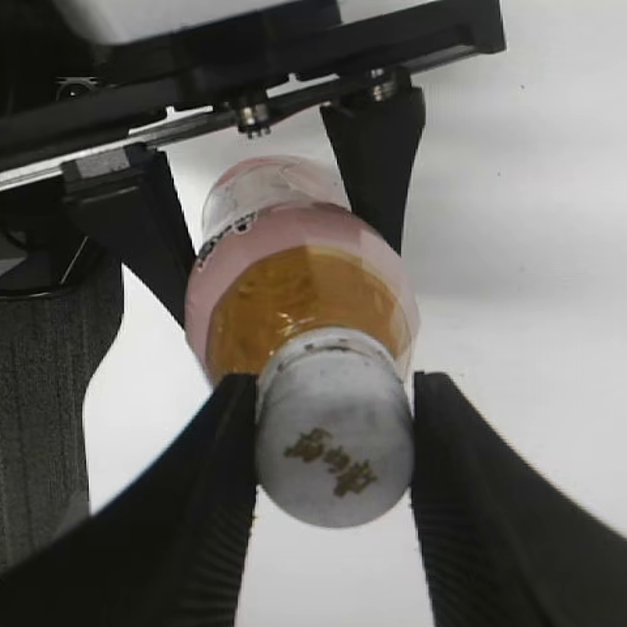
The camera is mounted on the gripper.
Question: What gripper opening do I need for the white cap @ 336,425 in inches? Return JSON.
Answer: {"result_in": 1.0}

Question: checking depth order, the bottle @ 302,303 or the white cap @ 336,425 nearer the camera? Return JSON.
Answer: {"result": "white cap"}

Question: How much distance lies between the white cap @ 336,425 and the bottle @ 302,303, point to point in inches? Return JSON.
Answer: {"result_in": 1.5}

